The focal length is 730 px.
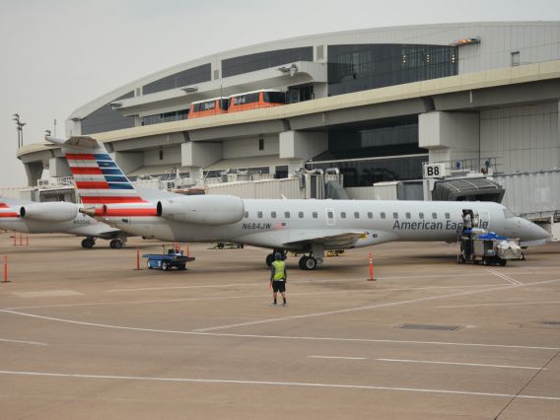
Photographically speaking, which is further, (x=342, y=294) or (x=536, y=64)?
(x=536, y=64)

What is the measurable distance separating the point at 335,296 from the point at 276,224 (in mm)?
8756

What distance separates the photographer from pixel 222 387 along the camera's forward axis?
439 inches

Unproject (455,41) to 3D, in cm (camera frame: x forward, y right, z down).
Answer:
(6635, 1587, -1525)

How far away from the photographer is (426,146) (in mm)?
60128

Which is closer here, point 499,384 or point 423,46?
point 499,384

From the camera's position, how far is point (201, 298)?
22.4 metres

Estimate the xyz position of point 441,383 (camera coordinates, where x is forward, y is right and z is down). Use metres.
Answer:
(11.40, 2.51, 2.70)

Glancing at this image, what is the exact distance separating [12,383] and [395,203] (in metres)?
25.1

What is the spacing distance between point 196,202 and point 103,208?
145 inches

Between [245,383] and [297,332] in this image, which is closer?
[245,383]

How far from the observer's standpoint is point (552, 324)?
56.8 ft

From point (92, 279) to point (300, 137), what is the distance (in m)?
48.0

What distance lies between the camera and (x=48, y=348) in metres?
14.3

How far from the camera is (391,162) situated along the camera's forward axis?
215 ft

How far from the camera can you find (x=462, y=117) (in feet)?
198

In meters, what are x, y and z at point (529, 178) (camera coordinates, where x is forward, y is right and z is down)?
(45.69, 15.58, -1.94)

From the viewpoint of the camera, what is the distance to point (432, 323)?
1752 centimetres

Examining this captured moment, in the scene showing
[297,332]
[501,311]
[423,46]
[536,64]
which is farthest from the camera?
[423,46]

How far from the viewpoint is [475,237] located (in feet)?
108

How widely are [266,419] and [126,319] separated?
9.47m

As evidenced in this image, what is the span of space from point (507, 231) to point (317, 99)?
40.3m

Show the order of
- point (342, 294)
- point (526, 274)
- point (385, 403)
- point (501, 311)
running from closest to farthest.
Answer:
point (385, 403) < point (501, 311) < point (342, 294) < point (526, 274)
